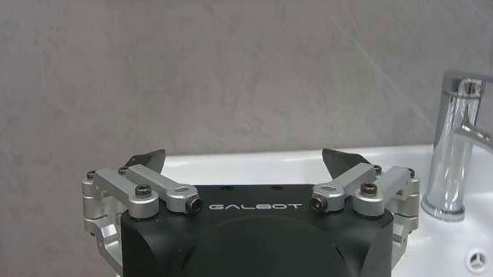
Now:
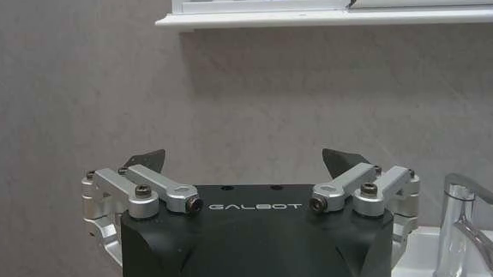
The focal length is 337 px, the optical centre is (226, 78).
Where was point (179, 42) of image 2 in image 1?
out of view
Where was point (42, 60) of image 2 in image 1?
out of view
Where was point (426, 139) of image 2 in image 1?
[413, 37]
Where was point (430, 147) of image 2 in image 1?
[418, 48]
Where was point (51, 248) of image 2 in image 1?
out of view
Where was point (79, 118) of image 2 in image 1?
out of view
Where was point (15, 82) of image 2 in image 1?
out of view
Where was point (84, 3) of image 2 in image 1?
out of view
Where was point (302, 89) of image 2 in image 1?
out of view
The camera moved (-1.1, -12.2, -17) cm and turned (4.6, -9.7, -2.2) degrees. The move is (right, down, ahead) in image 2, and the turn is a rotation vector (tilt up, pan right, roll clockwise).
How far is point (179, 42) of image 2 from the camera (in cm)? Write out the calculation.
Match in image 1: out of view, so can't triangulate
Depth ≈ 65.9 cm
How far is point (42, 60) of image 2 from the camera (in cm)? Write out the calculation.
Match in image 1: out of view, so can't triangulate
Depth ≈ 70.7 cm
